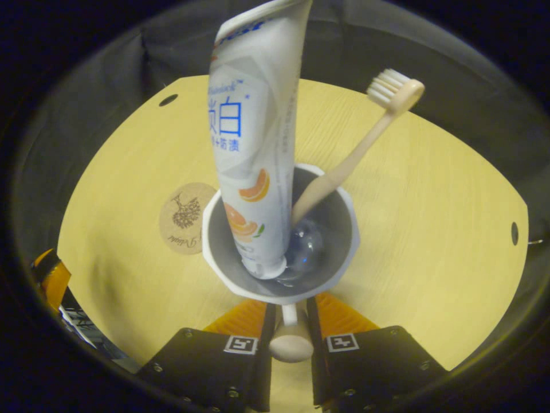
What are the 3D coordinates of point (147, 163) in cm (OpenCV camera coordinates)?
(-22.4, -8.5, 25.8)

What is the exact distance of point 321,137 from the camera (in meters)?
0.234

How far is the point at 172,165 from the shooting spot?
24.5 centimetres

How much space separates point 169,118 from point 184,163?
17.3cm

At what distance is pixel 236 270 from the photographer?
0.100 meters

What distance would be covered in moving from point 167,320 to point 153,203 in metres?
0.183

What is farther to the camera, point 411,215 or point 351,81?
point 351,81

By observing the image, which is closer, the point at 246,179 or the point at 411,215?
the point at 246,179

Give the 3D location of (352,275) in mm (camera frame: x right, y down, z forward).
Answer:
(78, 80, 164)

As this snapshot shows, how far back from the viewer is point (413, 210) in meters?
0.178

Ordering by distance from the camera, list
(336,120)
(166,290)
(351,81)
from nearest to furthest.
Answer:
1. (166,290)
2. (336,120)
3. (351,81)

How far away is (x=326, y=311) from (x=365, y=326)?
3.0 centimetres

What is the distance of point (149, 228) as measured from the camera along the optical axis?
21.3 cm

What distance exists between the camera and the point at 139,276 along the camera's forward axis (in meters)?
0.190

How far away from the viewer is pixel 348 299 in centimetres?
15.6

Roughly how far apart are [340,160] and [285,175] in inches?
6.73

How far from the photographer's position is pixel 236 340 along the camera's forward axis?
0.212 feet

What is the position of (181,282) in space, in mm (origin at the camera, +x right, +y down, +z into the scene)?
(-114, 100, 182)

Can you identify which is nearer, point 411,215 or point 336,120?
point 411,215

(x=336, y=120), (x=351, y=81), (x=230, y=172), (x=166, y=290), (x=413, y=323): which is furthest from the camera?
(x=351, y=81)

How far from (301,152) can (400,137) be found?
0.166 meters

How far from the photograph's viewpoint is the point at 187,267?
18.8 cm
